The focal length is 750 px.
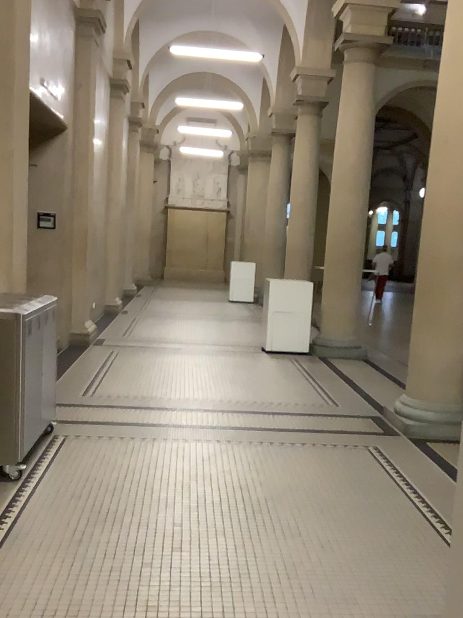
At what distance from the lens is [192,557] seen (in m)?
3.48

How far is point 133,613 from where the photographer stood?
115 inches

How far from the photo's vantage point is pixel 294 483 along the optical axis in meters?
4.60

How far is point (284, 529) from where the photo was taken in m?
3.87

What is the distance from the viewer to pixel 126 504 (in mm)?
4113

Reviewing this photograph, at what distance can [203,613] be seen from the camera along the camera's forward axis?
295cm

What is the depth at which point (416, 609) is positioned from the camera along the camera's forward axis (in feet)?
10.1

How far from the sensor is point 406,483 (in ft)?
15.4

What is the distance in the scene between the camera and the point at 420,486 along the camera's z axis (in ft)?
15.2
